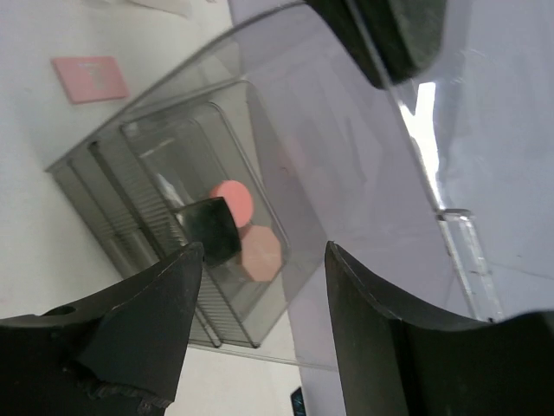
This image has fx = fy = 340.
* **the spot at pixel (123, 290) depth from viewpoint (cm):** 9
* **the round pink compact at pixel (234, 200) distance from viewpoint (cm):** 39
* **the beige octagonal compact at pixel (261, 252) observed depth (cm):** 39
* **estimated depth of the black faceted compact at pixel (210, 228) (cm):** 34
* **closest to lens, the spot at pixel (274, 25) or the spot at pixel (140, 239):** spot at pixel (274, 25)
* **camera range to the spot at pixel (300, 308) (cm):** 57
